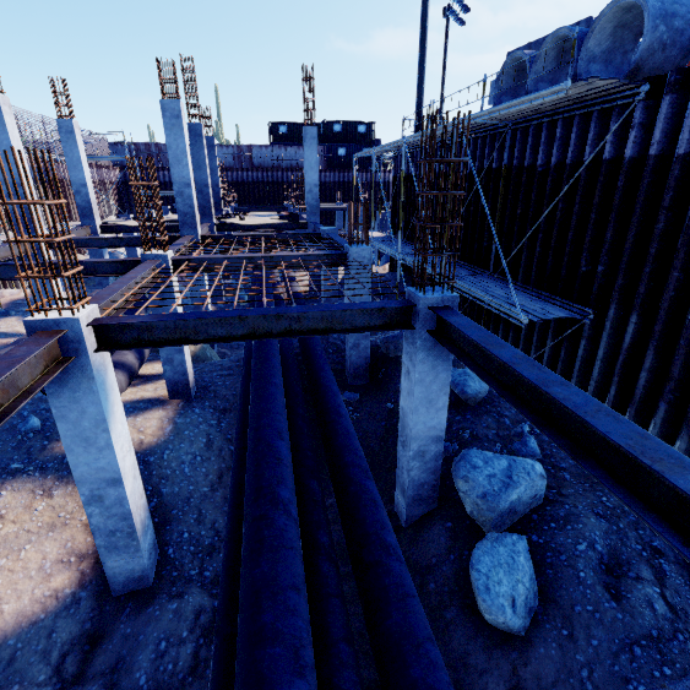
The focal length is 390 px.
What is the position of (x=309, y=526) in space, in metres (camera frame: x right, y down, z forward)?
(-0.48, 2.46, 5.35)

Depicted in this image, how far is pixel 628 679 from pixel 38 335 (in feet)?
25.7

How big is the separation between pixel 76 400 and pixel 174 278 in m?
5.30

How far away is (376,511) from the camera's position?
5.61 metres

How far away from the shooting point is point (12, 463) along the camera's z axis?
26.8 feet

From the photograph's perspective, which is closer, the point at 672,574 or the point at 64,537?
the point at 672,574

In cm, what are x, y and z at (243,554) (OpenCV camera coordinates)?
(-113, 233, 440)

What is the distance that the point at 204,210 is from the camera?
59.8ft

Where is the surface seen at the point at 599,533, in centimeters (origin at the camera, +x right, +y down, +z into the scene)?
(376, 278, 573)

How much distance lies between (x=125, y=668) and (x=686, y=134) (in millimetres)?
11529

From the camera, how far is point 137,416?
9794 millimetres

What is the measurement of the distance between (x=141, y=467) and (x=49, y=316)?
470 centimetres

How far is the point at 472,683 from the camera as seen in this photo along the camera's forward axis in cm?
486

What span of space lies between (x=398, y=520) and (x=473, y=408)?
3.38 meters

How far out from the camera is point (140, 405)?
408 inches

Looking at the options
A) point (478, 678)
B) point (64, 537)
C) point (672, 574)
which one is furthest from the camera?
point (64, 537)

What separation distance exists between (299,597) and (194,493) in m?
5.30

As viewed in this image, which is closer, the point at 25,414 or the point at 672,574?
the point at 672,574

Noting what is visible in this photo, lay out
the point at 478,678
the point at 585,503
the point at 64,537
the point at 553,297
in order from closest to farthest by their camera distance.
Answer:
1. the point at 478,678
2. the point at 585,503
3. the point at 64,537
4. the point at 553,297

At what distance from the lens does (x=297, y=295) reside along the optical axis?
1654 cm

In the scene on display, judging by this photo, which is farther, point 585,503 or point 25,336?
point 25,336

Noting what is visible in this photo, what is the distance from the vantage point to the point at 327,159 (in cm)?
4330

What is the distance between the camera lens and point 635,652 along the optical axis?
4540 mm
